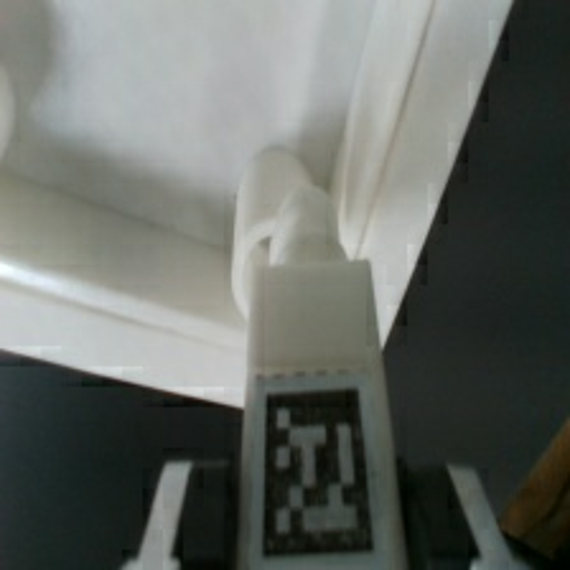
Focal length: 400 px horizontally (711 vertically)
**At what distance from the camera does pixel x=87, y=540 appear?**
0.262 meters.

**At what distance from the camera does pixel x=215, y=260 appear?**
0.161 meters.

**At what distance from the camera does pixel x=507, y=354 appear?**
0.208 meters.

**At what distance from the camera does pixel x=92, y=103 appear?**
0.142 meters.

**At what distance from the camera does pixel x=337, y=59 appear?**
0.139 meters.

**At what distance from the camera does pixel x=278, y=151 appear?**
0.149 meters.

